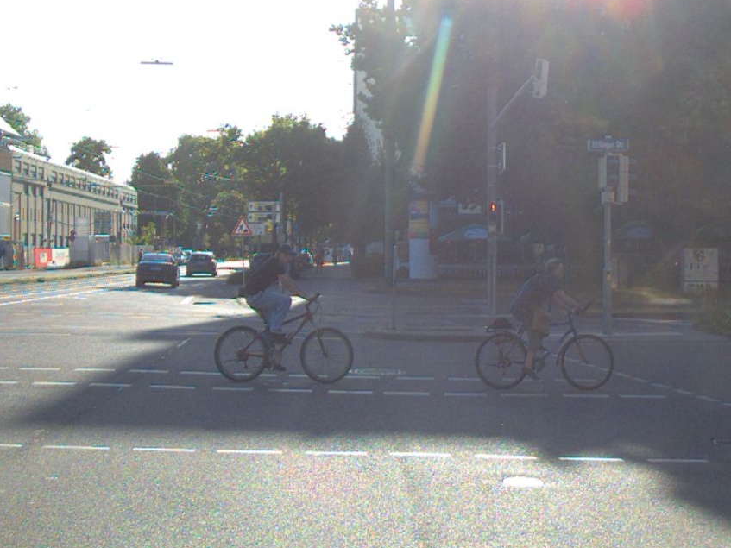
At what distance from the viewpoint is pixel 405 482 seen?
9.78 metres

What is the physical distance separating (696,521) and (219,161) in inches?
2816

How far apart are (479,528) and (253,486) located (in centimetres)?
200

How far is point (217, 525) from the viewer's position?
27.1 ft

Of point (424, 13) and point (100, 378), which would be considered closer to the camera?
point (100, 378)

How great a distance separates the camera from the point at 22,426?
1248 centimetres

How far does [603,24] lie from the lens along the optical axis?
46.5 metres

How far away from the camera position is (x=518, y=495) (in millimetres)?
9534

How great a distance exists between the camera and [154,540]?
7.75 meters

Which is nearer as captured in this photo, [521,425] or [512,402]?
[521,425]

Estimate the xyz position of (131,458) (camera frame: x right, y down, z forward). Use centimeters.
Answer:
(-181, 136, 1083)

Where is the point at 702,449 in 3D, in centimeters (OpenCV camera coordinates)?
(290, 143, 1195)

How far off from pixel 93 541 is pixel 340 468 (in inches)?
120

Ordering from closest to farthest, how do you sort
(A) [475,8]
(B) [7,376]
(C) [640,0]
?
(B) [7,376], (C) [640,0], (A) [475,8]

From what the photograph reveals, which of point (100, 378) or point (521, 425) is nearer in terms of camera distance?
point (521, 425)

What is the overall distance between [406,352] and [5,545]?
575 inches

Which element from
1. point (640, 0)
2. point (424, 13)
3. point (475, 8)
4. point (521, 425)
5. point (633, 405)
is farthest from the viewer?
point (424, 13)

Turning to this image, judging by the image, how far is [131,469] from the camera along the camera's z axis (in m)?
10.2

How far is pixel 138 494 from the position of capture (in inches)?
362

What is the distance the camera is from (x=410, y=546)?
782 centimetres

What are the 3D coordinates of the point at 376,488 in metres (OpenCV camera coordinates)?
(0.08, 1.42, 9.70)

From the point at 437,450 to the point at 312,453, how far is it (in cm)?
104

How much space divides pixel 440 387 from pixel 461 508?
803cm
